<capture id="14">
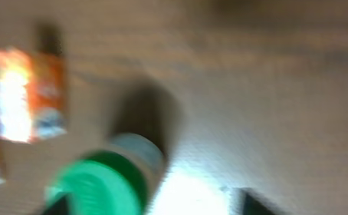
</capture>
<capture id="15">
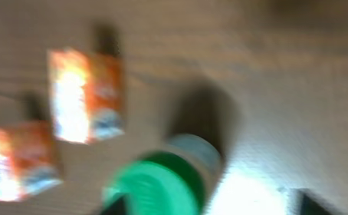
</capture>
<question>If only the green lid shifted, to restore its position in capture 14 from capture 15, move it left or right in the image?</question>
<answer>Left</answer>
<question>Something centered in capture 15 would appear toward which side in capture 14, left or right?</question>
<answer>Left</answer>
